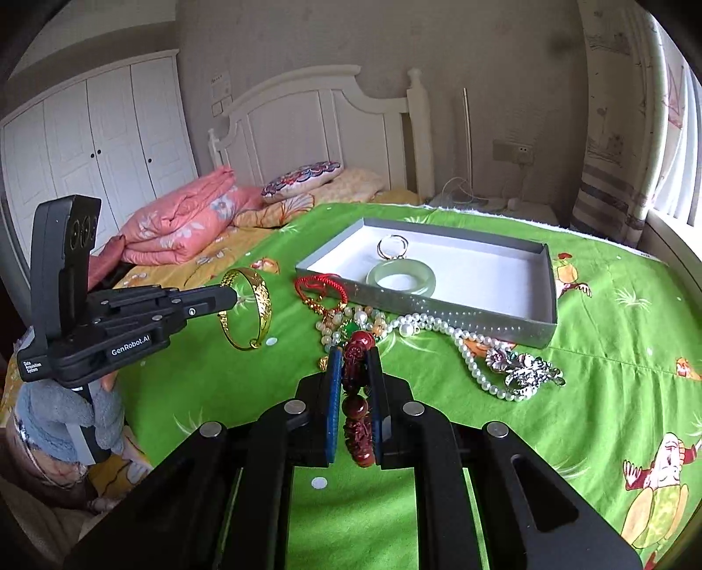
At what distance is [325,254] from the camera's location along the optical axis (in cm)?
36.8

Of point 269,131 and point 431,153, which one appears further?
point 269,131

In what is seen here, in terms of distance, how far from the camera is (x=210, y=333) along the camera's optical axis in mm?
295

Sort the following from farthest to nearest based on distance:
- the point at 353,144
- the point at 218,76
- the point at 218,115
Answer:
1. the point at 218,115
2. the point at 218,76
3. the point at 353,144

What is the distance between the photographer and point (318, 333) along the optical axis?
10.71 inches

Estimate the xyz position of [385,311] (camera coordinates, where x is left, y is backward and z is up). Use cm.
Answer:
(-3.3, -28.2, -2.3)

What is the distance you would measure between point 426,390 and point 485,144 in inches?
42.12

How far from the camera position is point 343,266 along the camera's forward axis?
368 mm

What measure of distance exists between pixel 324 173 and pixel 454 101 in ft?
2.07

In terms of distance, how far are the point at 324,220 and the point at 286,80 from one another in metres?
1.12

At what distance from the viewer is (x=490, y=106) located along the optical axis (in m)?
0.78

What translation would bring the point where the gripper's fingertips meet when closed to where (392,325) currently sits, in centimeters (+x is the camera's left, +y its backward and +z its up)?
(-3.5, -12.1, 0.3)

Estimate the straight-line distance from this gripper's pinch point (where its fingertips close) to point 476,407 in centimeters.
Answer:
11.6

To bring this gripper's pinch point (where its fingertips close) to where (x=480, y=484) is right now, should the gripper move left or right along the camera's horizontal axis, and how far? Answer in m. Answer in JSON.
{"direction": "right", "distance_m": 0.032}

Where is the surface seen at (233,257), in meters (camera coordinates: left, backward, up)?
(0.411, -0.859, 0.112)

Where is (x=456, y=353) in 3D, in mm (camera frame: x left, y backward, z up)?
(-91, -222, -56)

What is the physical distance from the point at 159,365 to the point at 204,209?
964 millimetres

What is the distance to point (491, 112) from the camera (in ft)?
2.60

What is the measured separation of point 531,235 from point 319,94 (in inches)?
46.39

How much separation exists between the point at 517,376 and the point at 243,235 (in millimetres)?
1087

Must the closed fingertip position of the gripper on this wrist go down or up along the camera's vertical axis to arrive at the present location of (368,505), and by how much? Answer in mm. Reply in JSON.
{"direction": "down", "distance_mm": 99}

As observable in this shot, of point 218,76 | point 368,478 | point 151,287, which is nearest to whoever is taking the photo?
point 368,478

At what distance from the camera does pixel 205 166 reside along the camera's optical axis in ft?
6.04

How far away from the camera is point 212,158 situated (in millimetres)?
1645

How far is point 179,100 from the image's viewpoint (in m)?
1.51

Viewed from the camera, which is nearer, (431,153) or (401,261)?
(401,261)
